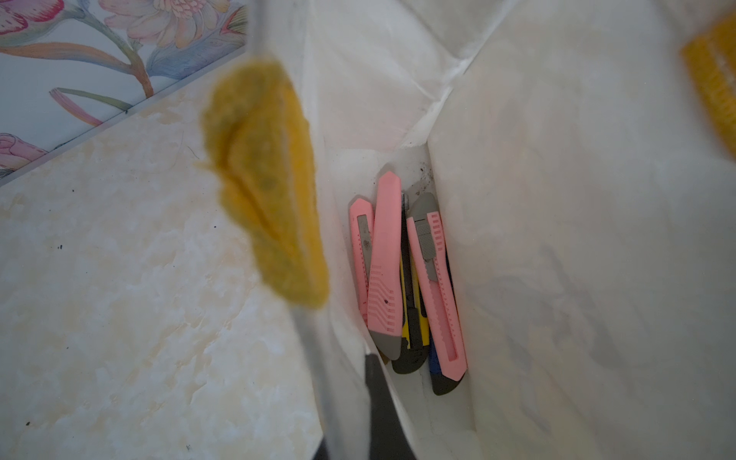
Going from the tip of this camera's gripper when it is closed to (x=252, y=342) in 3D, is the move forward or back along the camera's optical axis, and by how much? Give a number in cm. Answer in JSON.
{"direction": "forward", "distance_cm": 17.3}

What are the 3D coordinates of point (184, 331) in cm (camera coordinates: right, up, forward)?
(-18.9, -10.6, 27.1)

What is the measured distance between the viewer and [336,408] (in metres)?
0.07

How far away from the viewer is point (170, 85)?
310 mm

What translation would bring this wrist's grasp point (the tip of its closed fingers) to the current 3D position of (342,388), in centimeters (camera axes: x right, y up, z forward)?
(-0.6, 0.7, -2.3)

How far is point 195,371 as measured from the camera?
0.27 metres

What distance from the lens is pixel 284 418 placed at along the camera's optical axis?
260 mm

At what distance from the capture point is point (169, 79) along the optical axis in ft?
1.02

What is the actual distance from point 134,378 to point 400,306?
28.7 centimetres

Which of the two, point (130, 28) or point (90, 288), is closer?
point (130, 28)

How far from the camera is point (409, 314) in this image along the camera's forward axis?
0.780 ft

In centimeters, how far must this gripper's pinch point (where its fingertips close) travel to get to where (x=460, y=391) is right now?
20.2

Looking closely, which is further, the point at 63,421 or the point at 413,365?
the point at 63,421

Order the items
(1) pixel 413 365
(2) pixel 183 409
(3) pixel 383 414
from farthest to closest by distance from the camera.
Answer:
(2) pixel 183 409
(1) pixel 413 365
(3) pixel 383 414

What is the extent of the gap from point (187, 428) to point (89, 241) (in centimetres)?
21.7

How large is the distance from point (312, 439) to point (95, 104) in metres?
0.42

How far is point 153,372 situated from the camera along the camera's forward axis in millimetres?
269

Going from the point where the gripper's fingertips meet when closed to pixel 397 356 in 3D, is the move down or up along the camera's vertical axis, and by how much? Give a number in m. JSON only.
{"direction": "down", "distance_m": 0.054}

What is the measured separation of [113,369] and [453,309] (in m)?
0.35

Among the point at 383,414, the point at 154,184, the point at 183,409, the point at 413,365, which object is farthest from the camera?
the point at 154,184

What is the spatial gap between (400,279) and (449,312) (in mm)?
51

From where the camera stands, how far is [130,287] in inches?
10.93

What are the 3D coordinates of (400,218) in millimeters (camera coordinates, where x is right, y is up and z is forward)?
(35, 5, 246)

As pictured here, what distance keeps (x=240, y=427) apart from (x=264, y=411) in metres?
0.03

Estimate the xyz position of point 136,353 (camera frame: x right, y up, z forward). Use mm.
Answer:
(-240, -127, 271)

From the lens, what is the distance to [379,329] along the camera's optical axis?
217mm
